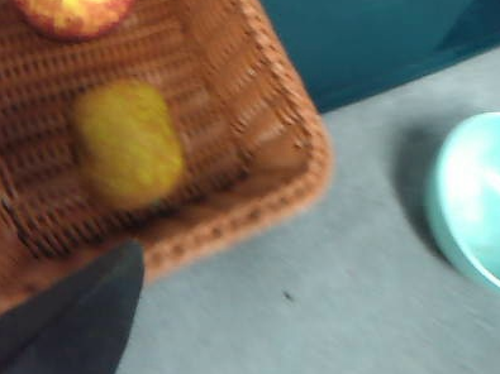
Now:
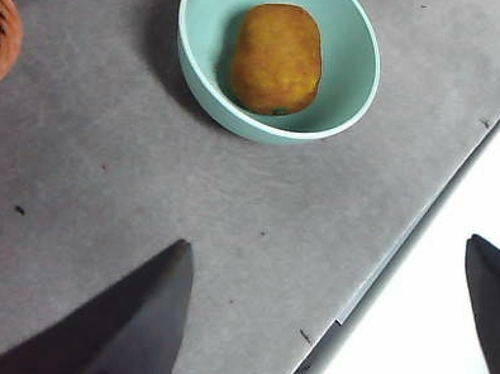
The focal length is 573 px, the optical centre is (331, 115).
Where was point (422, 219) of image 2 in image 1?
out of view
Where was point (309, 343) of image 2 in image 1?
out of view
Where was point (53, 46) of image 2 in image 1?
hidden
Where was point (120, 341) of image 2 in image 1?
on the gripper
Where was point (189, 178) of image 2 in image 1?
[411, 300]
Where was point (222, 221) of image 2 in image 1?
[432, 347]
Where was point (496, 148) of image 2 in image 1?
out of view
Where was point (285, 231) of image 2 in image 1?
[484, 371]
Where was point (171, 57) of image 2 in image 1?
[413, 187]
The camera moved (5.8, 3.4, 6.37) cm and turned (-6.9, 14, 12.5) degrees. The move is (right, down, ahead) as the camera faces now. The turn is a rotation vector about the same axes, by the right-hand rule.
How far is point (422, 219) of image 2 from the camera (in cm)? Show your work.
In image 1: out of view, so can't triangulate
Estimated depth ≈ 38.8 cm
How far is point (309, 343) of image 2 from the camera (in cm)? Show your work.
In image 1: out of view, so can't triangulate
Estimated depth ≈ 31.3 cm
